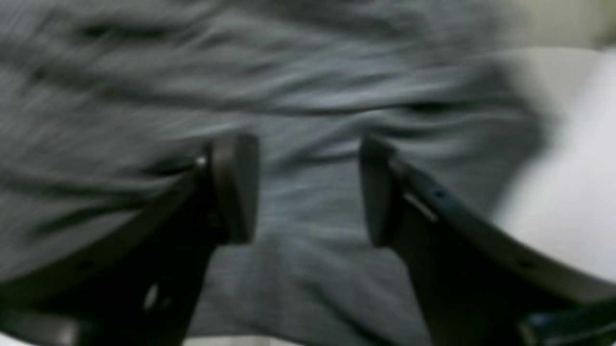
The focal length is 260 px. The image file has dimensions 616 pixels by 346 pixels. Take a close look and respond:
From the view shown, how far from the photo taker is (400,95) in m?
0.225

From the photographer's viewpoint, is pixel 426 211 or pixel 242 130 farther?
pixel 242 130

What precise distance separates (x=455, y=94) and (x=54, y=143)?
31.7 centimetres

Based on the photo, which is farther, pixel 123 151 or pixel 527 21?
pixel 527 21

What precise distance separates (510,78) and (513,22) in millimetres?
66

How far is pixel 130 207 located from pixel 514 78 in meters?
0.342

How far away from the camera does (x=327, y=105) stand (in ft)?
0.705

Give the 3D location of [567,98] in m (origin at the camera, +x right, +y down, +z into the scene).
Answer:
(0.248, -0.072, 0.249)

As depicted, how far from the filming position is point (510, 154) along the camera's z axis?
8.94 inches

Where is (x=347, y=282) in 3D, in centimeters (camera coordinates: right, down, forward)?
(2.7, 7.7, 18.4)

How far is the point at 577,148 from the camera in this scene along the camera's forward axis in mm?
238

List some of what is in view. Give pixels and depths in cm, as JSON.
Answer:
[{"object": "t-shirt", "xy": [308, 96], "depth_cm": 21.5}]

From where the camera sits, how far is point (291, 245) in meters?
0.186

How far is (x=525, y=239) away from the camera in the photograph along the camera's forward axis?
0.212 meters

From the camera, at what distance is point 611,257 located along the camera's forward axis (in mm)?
218

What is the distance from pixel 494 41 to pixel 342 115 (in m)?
0.178

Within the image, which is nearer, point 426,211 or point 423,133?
point 426,211

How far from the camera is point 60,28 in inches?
8.05
